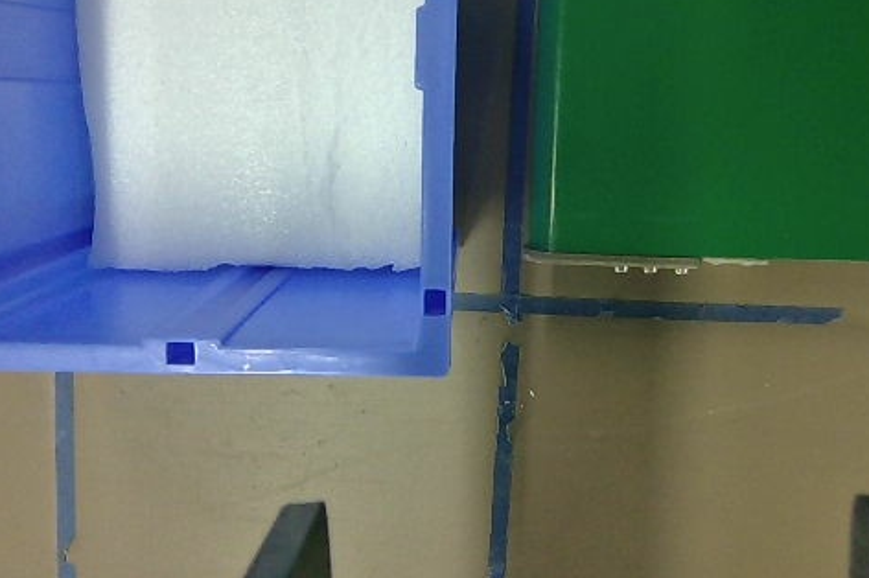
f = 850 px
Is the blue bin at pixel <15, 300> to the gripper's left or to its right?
left
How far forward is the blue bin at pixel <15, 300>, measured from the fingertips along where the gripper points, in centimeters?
20.1
